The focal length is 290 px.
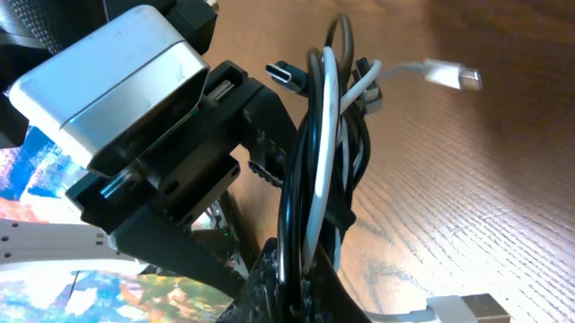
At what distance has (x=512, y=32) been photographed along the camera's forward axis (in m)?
0.193

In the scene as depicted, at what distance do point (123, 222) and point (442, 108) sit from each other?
0.232 m

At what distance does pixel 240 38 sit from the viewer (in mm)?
623

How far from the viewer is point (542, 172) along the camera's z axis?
17.4cm

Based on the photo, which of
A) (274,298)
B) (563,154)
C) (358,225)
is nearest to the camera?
(274,298)

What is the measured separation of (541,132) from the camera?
0.176 metres

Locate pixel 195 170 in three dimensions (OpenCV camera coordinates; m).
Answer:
(-0.043, 0.005, 0.139)

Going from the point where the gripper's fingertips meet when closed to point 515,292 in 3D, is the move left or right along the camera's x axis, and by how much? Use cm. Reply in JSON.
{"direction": "right", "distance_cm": 14.4}

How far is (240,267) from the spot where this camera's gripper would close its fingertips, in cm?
40.6

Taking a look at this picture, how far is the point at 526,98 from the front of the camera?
18.4cm

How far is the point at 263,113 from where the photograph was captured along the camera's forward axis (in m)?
0.138

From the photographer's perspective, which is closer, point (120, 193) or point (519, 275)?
point (120, 193)

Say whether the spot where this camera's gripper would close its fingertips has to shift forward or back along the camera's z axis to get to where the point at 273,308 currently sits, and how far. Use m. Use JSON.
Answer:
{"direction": "back", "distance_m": 0.030}

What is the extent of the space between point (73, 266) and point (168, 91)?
1.303ft

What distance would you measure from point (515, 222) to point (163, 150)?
211 mm

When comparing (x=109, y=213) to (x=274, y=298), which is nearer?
(x=274, y=298)

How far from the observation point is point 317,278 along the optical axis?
0.221ft

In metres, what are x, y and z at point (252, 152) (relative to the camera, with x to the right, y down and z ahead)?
(-0.018, -0.004, 0.165)

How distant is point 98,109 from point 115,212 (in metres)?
0.075

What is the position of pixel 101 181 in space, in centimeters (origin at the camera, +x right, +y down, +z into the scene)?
(-7.7, 0.9, 12.2)

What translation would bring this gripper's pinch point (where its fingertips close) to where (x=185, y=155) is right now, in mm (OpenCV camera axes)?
(-43, -37, 31)

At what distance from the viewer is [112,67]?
69 millimetres

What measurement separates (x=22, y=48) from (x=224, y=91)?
0.296ft

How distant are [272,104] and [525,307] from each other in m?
0.195

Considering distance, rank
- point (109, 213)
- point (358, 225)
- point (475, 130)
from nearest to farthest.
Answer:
point (109, 213), point (475, 130), point (358, 225)

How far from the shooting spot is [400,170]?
0.260 m
